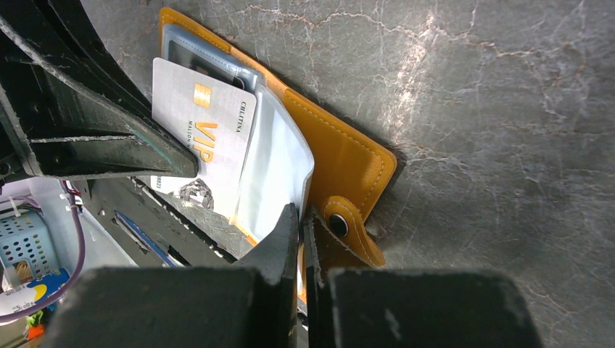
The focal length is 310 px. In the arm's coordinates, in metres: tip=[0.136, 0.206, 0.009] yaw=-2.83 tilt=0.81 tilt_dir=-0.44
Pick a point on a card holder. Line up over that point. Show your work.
Card holder: pixel (349, 152)
Spot straight below the gripper: (313, 203)
Gap right in the image ~ 0.022 m
Gap up in the image ~ 0.032 m
Image right, in the arm's axes = (cos(yaw), sin(yaw)) = (cos(-2.83), sin(-2.83)) = (-0.952, -0.307)
Image up, in the arm's axes = (-sin(yaw), cos(yaw)) = (0.307, -0.952)
Move = gap right * image right + gap up * image up = 0.022 * (-0.952, -0.307) + 0.032 * (0.307, -0.952) = (-0.011, -0.037) m
New position = tip + move = (0.136, 0.206) + (-0.011, -0.037) = (0.125, 0.169) m
Distance to move = sqrt((-0.011)**2 + (-0.037)**2) = 0.039 m
Already lined up (within 0.02 m)? 0.039 >= 0.02, so no
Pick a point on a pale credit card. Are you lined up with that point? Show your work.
Pale credit card: pixel (206, 133)
Spot straight below the gripper: (313, 203)
Gap right in the image ~ -0.056 m
Gap up in the image ~ 0.031 m
Image right, in the arm's axes = (cos(yaw), sin(yaw)) = (cos(-2.83), sin(-2.83)) = (-0.952, -0.307)
Image up, in the arm's axes = (-sin(yaw), cos(yaw)) = (0.307, -0.952)
Move = gap right * image right + gap up * image up = -0.056 * (-0.952, -0.307) + 0.031 * (0.307, -0.952) = (0.063, -0.012) m
New position = tip + move = (0.136, 0.206) + (0.063, -0.012) = (0.199, 0.194) m
Distance to move = sqrt(0.063**2 + (-0.012)**2) = 0.064 m
Lined up (within 0.02 m)? 0.064 >= 0.02, so no
